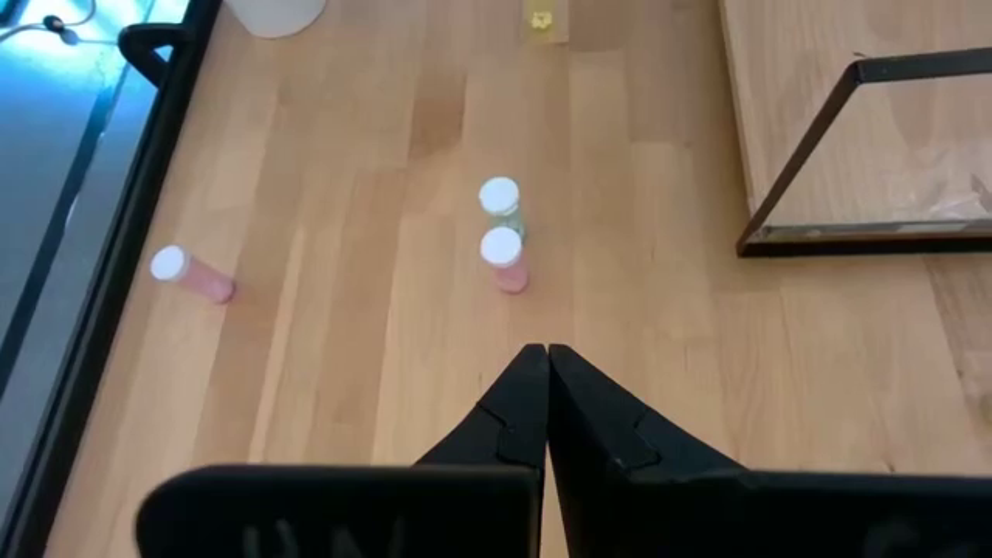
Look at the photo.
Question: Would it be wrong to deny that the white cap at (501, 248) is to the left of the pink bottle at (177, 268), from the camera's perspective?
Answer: no

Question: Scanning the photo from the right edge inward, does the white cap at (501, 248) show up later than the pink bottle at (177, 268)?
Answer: no

